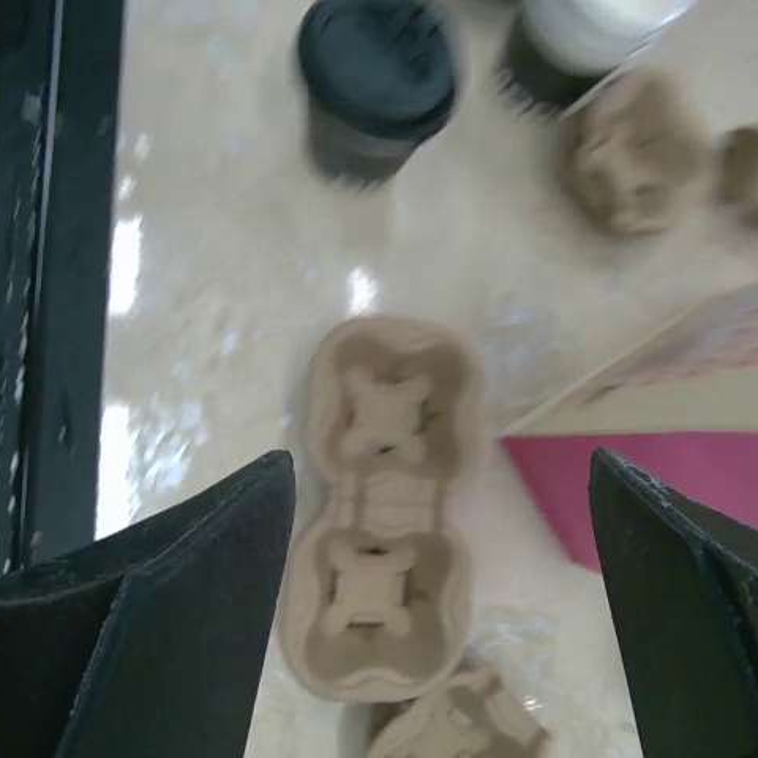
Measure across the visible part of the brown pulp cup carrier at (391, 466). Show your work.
Actual size: about 21.6 cm
Edges: (365, 701), (408, 320)
Apparent size = sqrt((408 - 365)^2 + (701 - 320)^2) = 383 px
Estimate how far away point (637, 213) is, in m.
0.44
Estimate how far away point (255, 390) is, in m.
0.40
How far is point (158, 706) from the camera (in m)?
0.08
